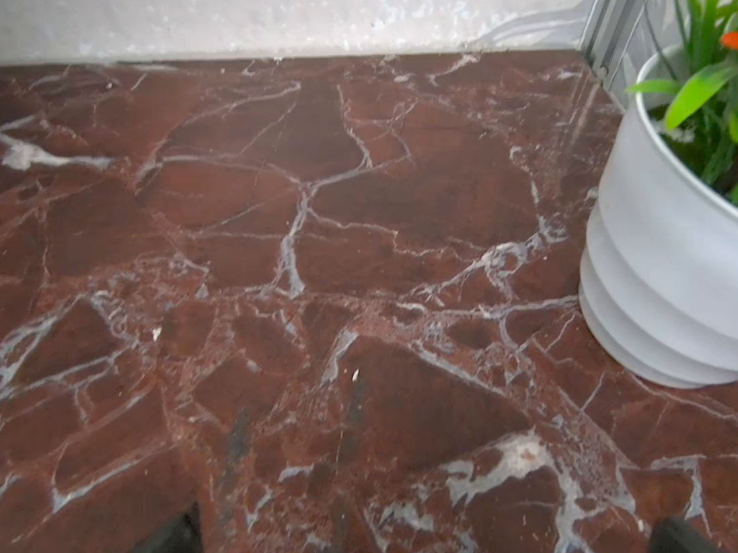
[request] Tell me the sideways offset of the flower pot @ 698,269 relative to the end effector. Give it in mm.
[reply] Right 103 millimeters.
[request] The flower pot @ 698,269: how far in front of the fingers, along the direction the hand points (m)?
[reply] 0.084 meters.
